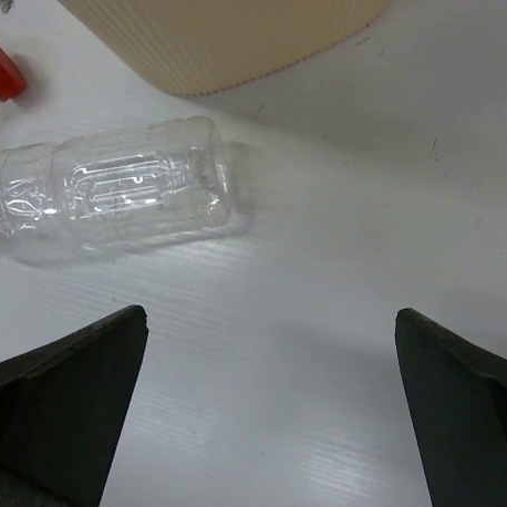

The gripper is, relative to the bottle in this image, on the right.
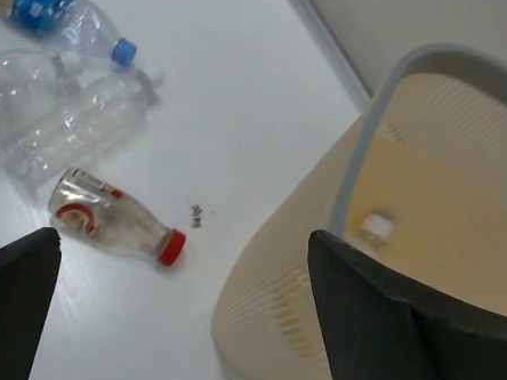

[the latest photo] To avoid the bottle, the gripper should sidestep right.
